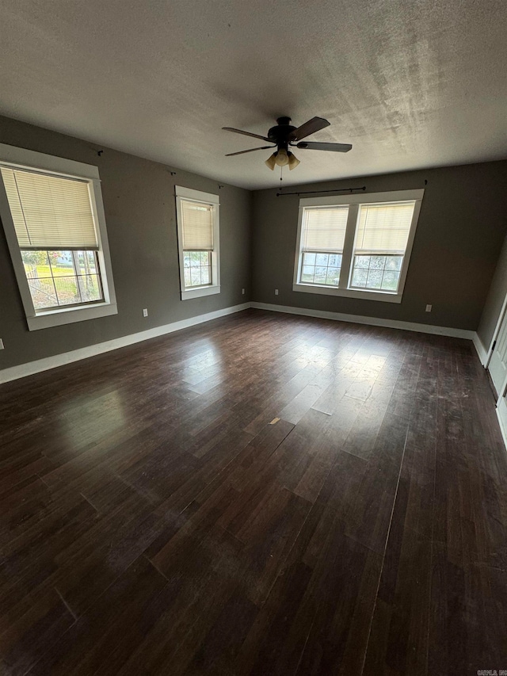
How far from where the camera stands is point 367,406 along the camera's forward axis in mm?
2479

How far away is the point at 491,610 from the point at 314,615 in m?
0.73

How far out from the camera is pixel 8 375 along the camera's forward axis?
2.83 meters

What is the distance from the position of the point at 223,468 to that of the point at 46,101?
330 cm

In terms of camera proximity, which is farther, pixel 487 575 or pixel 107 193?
pixel 107 193

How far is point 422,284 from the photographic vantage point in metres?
4.55

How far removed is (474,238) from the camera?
13.2 feet

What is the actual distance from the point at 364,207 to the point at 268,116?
3.00 m

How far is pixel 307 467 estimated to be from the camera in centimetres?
179

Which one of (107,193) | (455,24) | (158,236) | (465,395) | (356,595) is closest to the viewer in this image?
(356,595)

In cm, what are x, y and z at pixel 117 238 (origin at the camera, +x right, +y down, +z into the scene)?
(-186, -137, 358)

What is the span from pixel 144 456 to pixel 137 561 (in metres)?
0.70

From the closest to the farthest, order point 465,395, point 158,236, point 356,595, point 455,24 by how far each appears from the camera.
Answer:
point 356,595, point 455,24, point 465,395, point 158,236

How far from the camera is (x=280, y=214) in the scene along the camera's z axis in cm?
562

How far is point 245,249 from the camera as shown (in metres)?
6.06

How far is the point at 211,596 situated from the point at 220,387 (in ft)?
5.83

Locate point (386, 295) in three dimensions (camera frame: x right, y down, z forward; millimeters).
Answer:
(2469, -796, 4863)

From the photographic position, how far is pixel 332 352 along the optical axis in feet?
12.3

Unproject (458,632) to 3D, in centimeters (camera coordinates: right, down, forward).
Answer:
(80, 115, 102)

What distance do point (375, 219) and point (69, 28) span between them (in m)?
4.62

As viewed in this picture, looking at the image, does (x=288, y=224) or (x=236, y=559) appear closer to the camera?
(x=236, y=559)

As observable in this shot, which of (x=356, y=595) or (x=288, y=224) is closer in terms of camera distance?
(x=356, y=595)

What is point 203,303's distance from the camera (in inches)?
206
